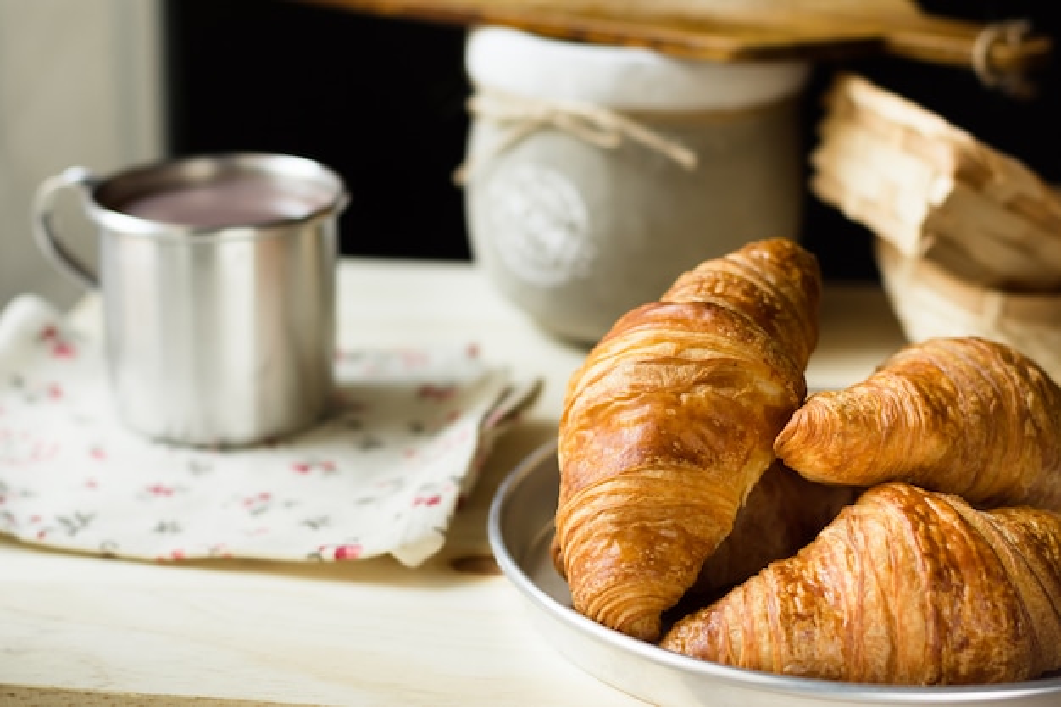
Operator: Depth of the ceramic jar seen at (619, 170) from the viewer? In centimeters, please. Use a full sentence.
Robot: The ceramic jar seen at (619, 170) is at a depth of 79.7 cm.
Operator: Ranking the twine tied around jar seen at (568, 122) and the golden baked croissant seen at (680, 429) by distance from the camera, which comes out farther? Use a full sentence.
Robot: Between the twine tied around jar seen at (568, 122) and the golden baked croissant seen at (680, 429), the object deeper in the scene is the twine tied around jar.
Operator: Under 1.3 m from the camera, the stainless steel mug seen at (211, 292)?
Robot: Yes
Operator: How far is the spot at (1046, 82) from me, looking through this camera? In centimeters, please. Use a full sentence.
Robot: The distance between the lens and the spot at (1046, 82) is 90.0 cm.
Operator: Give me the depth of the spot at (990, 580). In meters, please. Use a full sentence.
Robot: The spot at (990, 580) appears at a camera distance of 0.580 m.
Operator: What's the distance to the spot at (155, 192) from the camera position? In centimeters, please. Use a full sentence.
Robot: Relative to the camera, the spot at (155, 192) sits at a depth of 78.1 cm.
